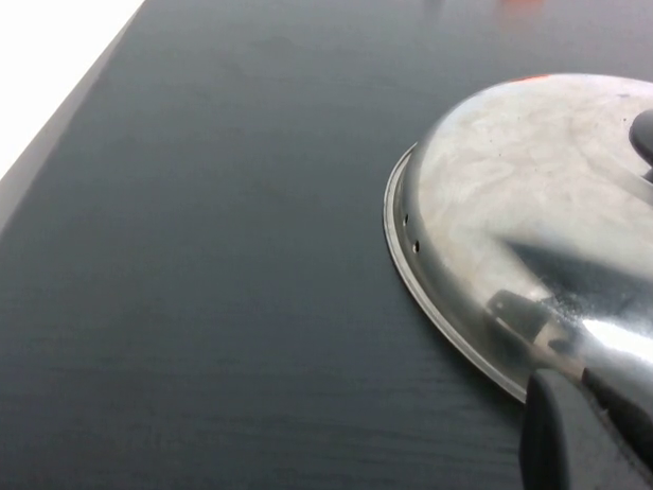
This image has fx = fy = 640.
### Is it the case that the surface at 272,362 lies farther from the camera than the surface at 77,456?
yes

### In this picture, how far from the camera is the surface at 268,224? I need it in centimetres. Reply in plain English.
Estimated at 26.6 cm.

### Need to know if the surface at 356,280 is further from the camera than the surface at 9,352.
yes

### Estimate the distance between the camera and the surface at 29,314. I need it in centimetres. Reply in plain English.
It's about 21.5 cm away.

